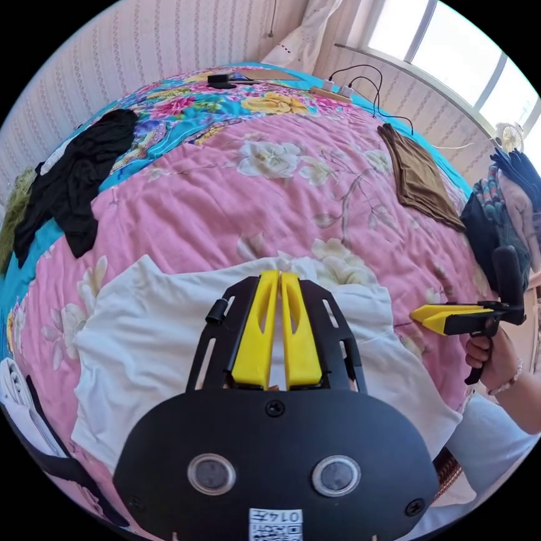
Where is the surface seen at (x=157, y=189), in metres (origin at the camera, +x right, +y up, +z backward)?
(-0.204, 0.144, -0.260)

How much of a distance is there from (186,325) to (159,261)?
98 mm

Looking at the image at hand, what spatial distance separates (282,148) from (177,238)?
0.930ft

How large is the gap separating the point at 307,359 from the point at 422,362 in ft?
1.008

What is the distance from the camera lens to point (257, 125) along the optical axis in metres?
0.378

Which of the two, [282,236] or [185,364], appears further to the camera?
[282,236]

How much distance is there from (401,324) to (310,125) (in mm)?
569

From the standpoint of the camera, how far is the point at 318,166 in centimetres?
31.8

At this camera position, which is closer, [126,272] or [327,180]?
[126,272]

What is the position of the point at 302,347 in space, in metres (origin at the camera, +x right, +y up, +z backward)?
(0.014, -0.033, -0.071)

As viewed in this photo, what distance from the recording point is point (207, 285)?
0.221 meters

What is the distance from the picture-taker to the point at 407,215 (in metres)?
0.320

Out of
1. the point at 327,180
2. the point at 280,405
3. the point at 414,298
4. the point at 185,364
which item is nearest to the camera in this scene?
the point at 280,405

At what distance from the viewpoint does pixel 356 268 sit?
0.260 m

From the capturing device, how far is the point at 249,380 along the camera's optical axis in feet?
0.197

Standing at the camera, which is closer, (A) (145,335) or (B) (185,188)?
(A) (145,335)

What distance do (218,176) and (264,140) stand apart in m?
0.158

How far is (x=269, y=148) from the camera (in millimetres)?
319

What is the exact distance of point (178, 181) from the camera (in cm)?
27.1

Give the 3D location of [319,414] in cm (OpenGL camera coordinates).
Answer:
(1.5, -4.5, -4.3)

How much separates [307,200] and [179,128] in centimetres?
46.7

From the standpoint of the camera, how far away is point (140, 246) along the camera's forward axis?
227 mm

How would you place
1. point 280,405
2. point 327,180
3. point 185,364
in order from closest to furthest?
point 280,405, point 185,364, point 327,180
